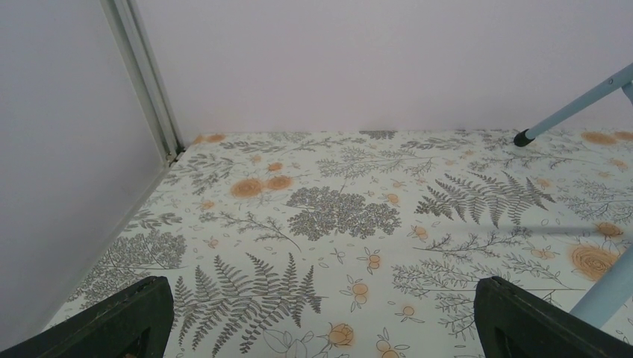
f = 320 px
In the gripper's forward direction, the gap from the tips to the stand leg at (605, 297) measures 5.2 centimetres.
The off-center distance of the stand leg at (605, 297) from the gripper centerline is 14.4 centimetres right.
